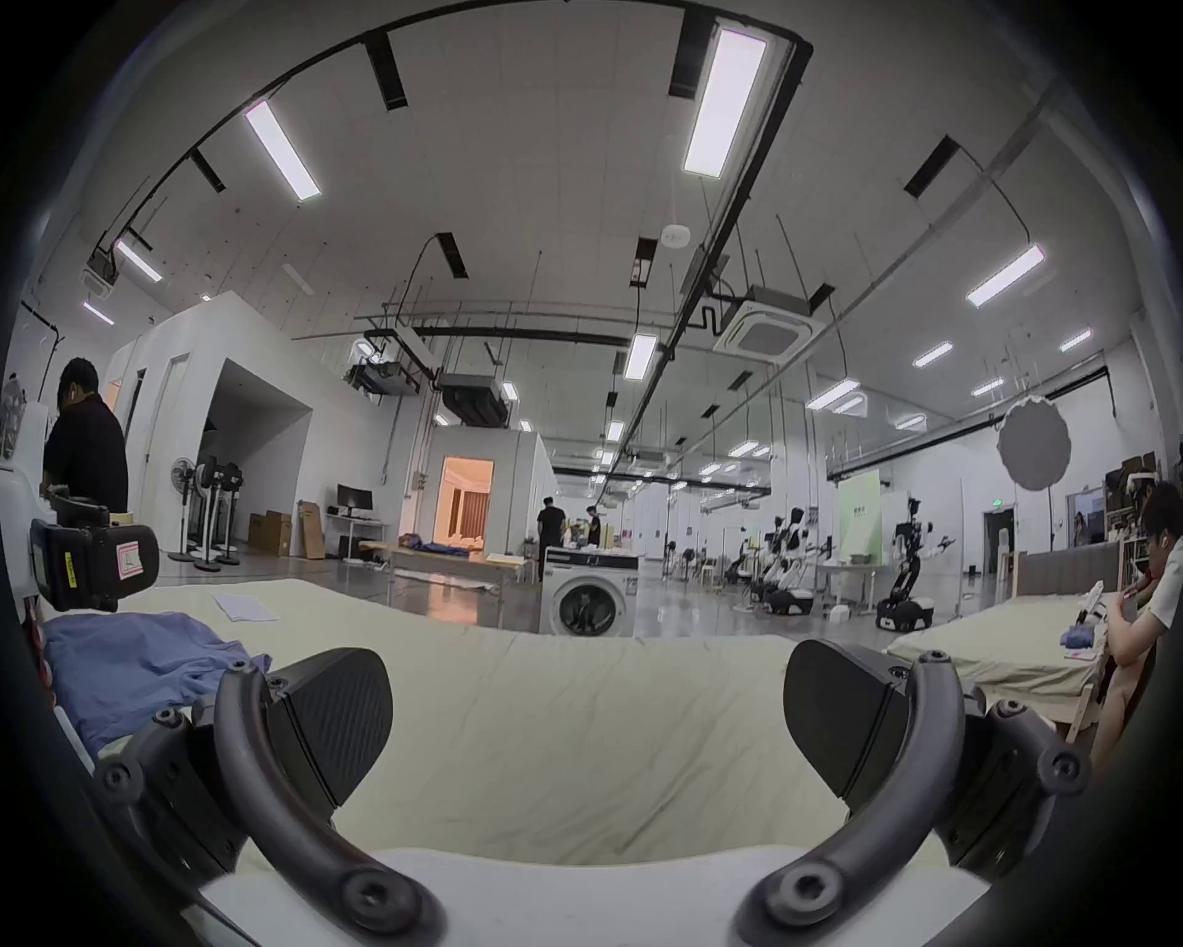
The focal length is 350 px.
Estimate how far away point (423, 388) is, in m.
6.706
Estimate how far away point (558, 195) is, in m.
3.823
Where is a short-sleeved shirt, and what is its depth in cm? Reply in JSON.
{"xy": [552, 518], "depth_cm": 629.9}
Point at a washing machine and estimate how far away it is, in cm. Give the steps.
Pixel: (589, 587)
Endpoints: (542, 589), (635, 596)
Span in the image = sqrt((635 - 542)^2 + (596 - 589)^2) = 93 px
Physical span: about 58.5 cm
Depth = focal length * physical span / span in the image = 350 * 58.5 / 93 = 220.2 cm
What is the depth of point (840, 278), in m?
4.291
